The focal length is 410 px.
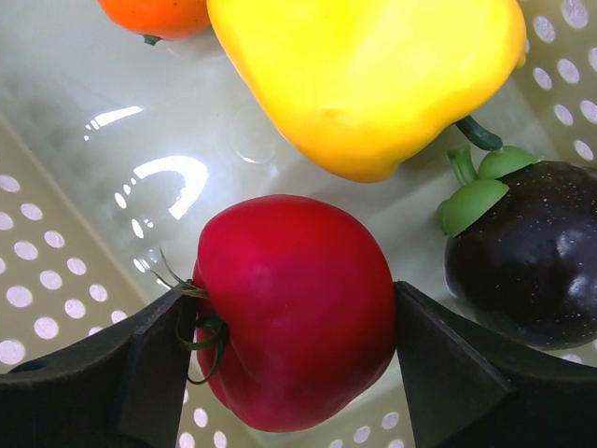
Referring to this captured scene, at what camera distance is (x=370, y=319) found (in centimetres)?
12.0

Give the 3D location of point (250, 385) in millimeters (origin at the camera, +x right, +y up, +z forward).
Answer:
(-15, -49, 122)

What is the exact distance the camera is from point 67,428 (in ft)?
0.212

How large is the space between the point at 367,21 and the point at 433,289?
120mm

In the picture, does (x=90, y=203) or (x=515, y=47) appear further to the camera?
(x=90, y=203)

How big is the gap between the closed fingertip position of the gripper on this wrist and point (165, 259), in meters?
0.078

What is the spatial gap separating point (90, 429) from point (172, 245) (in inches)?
4.91

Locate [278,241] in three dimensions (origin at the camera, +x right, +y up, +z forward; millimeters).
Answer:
(-6, -5, 118)

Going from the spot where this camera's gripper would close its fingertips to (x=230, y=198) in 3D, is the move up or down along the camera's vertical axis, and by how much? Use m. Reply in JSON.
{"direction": "up", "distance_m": 0.040}

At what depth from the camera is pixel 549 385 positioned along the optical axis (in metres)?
0.057

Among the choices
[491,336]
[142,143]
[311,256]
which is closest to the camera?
[491,336]

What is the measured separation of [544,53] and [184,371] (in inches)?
6.06

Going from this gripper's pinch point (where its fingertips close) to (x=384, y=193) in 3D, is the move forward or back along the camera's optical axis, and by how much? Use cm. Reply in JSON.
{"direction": "forward", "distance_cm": 2.5}

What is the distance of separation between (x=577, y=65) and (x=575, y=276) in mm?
62

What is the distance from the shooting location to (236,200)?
18.2cm

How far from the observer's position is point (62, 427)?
2.49 inches

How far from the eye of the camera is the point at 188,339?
13.3cm

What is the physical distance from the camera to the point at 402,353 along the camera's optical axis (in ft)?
0.443

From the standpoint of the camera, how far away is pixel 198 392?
194 mm

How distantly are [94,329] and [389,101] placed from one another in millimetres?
145

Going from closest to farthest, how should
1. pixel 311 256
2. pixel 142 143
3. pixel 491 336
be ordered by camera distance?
pixel 491 336
pixel 311 256
pixel 142 143

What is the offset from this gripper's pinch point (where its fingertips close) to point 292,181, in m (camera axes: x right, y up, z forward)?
(-0.001, 0.047, 0.028)

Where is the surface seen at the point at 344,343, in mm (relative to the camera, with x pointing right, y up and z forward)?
(13, -34, 116)

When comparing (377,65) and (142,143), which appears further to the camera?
(142,143)

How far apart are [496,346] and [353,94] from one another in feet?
0.232

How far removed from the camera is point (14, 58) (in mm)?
180

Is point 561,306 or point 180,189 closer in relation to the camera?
point 561,306
